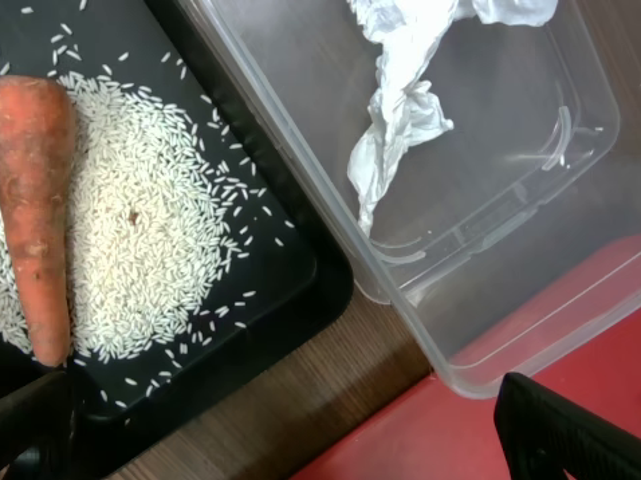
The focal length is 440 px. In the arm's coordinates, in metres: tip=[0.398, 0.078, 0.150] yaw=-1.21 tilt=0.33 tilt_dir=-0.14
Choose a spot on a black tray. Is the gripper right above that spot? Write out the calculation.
Black tray: at (298, 274)
Spot straight below the gripper: (243, 254)
Error right in the picture ≈ 0.031 m
Error up in the picture ≈ -0.013 m
Picture right, in the arm's axes = (cos(yaw), sin(yaw)) = (cos(-1.21), sin(-1.21)) = (0.353, -0.936)
Picture up, in the arm's axes = (-sin(yaw), cos(yaw)) = (0.936, 0.353)
Move = error right × picture right + error up × picture up = 0.031 × (0.353, -0.936) + (-0.013) × (0.936, 0.353) = (-0.001, -0.034) m
Goal = tip + move = (0.398, 0.078) + (-0.001, -0.034) = (0.397, 0.044) m
Length of the move = √((-0.001)² + (-0.034)²) = 0.034 m
Lined up (within 0.02 m)? 0.034 ≥ 0.02, so no
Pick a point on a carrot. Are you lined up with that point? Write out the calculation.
Carrot: at (27, 111)
Spot straight below the gripper: (243, 254)
Error right in the picture ≈ -0.094 m
Error up in the picture ≈ 0.071 m
Picture right, in the arm's axes = (cos(yaw), sin(yaw)) = (cos(-1.21), sin(-1.21)) = (0.353, -0.936)
Picture up, in the arm's axes = (-sin(yaw), cos(yaw)) = (0.936, 0.353)
Move = error right × picture right + error up × picture up = -0.094 × (0.353, -0.936) + 0.071 × (0.936, 0.353) = (0.033, 0.113) m
Goal = tip + move = (0.398, 0.078) + (0.033, 0.113) = (0.431, 0.191) m
Length of the move = √(0.033² + 0.113²) = 0.118 m
Lined up (within 0.02 m)? 0.118 ≥ 0.02, so no
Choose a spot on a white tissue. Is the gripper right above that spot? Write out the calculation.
White tissue: at (405, 24)
Spot straight below the gripper: (243, 254)
Error right in the picture ≈ 0.074 m
Error up in the picture ≈ 0.116 m
Picture right, in the arm's axes = (cos(yaw), sin(yaw)) = (cos(-1.21), sin(-1.21)) = (0.353, -0.936)
Picture up, in the arm's axes = (-sin(yaw), cos(yaw)) = (0.936, 0.353)
Move = error right × picture right + error up × picture up = 0.074 × (0.353, -0.936) + 0.116 × (0.936, 0.353) = (0.135, -0.028) m
Goal = tip + move = (0.398, 0.078) + (0.135, -0.028) = (0.533, 0.050) m
Length of the move = √(0.135² + (-0.028)²) = 0.138 m
Lined up (within 0.02 m)? 0.138 ≥ 0.02, so no
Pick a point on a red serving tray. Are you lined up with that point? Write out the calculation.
Red serving tray: at (638, 376)
Spot straight below the gripper: (243, 254)
Error right in the picture ≈ 0.282 m
Error up in the picture ≈ -0.095 m
Picture right, in the arm's axes = (cos(yaw), sin(yaw)) = (cos(-1.21), sin(-1.21)) = (0.353, -0.936)
Picture up, in the arm's axes = (-sin(yaw), cos(yaw)) = (0.936, 0.353)
Move = error right × picture right + error up × picture up = 0.282 × (0.353, -0.936) + (-0.095) × (0.936, 0.353) = (0.011, -0.297) m
Goal = tip + move = (0.398, 0.078) + (0.011, -0.297) = (0.409, -0.219) m
Length of the move = √(0.011² + (-0.297)²) = 0.297 m
Lined up (within 0.02 m)? 0.297 ≥ 0.02, so no
